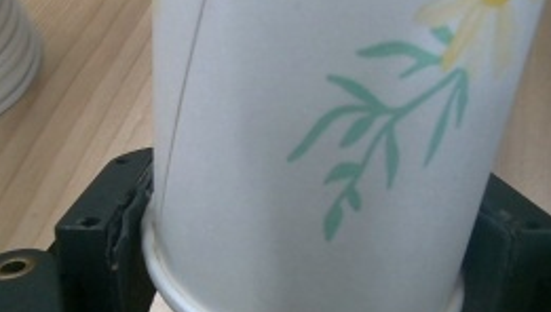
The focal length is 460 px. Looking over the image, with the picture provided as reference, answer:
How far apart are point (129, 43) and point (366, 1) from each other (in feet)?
0.539

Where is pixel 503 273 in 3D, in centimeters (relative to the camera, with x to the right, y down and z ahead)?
(3.7, 1.9, 7.3)

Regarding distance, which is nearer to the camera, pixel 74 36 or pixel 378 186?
pixel 378 186

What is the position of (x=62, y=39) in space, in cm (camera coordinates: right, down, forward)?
(-9.2, -5.0, 19.8)

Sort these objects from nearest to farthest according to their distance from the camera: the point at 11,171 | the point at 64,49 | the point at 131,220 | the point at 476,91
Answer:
the point at 476,91 → the point at 131,220 → the point at 11,171 → the point at 64,49

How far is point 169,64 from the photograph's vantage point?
64 mm

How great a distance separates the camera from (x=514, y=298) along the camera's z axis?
7.4cm

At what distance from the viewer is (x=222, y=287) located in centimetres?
6.8

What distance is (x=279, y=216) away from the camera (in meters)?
0.062

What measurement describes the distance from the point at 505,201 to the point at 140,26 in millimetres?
169

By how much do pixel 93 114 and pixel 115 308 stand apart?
11.6 centimetres

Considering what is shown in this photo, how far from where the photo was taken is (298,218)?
62mm

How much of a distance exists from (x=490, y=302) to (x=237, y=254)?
0.145ft

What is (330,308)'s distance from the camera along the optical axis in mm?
66

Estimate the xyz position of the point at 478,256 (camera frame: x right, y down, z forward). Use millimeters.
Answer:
(35, 17, 79)

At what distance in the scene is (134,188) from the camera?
0.281 ft

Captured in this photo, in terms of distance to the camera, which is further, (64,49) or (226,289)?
(64,49)

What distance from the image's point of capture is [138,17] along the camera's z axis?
0.674 ft

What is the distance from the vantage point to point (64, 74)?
0.187 meters

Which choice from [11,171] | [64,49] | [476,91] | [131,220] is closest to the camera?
[476,91]

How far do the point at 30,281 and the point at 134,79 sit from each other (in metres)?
0.132

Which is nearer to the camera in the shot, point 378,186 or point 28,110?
point 378,186
